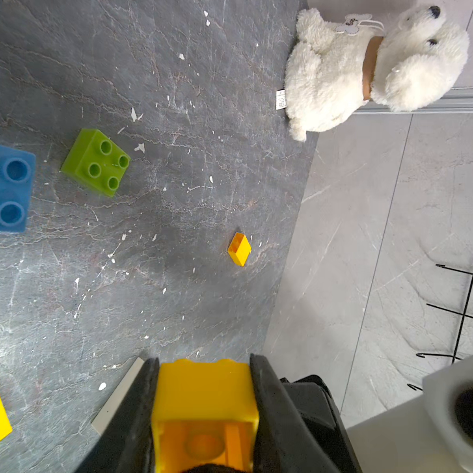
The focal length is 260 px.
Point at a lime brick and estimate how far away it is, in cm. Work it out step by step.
Pixel: (96, 161)
Edges: (86, 184), (109, 139)
Span in pixels = sqrt((109 - 86)^2 + (184 - 139)^2) = 51 px
Real span: about 3.2 cm
Depth = focal length * real span / span in pixels = 260 * 3.2 / 51 = 16.3 cm
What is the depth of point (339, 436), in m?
0.117
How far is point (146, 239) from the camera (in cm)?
24.8
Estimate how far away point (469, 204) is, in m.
0.530
